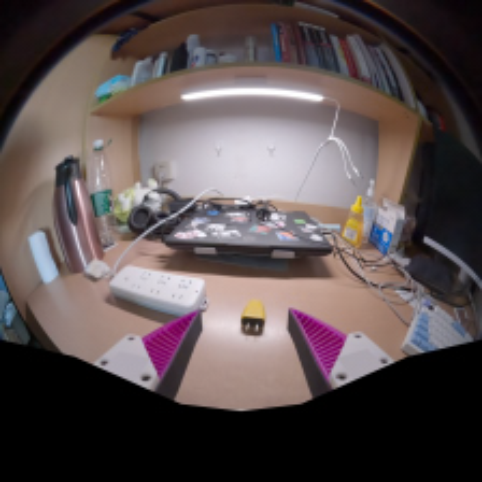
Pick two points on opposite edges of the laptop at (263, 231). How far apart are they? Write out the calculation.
Physical size: about 33.7 cm
Endpoints: (178, 227), (322, 235)
Size in the image = sqrt((322 - 178)^2 + (235 - 227)^2) = 144 px
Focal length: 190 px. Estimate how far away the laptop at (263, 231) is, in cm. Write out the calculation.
Distance = focal length * physical size / size in the image = 190 * 33.7 / 144 = 44.5 cm
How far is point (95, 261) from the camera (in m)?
0.348
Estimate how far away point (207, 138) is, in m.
0.699
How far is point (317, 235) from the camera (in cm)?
41.0
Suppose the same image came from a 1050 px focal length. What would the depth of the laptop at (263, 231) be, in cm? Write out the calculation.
Distance = focal length * physical size / size in the image = 1050 * 33.7 / 144 = 245.7 cm
